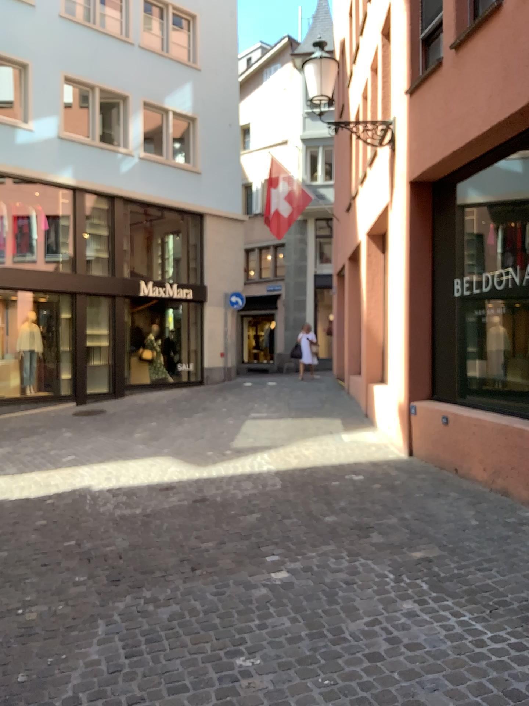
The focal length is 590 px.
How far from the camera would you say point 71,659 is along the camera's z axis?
2.85 metres

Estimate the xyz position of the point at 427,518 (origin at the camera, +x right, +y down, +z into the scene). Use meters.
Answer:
(1.25, 1.29, 4.57)

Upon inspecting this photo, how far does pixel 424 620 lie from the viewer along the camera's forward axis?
2977 millimetres

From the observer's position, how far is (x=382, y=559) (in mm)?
3809

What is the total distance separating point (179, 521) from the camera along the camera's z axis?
16.2 feet

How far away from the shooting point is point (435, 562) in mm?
3713

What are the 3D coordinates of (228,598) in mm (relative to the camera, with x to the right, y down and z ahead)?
(-211, 1412, 3377)

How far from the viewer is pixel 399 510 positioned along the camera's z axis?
15.8ft

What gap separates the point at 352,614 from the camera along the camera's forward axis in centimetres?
307

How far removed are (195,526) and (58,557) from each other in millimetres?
1058

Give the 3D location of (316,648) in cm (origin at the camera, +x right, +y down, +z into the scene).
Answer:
(24, 139, 277)

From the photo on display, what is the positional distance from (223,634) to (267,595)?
0.47 m

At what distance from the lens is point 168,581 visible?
369 centimetres

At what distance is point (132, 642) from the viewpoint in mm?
2965
